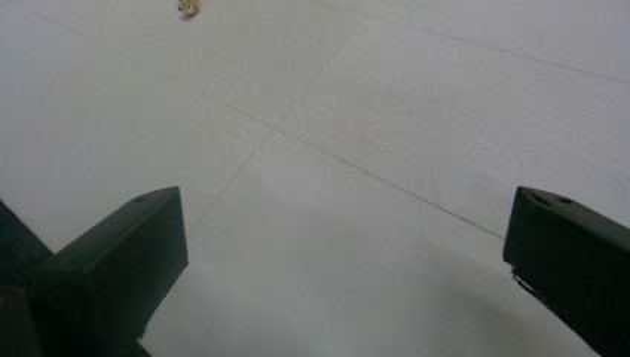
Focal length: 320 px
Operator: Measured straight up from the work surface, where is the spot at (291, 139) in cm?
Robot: ~0.0 centimeters
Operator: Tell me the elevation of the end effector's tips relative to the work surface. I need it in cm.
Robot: ~2.7 centimeters
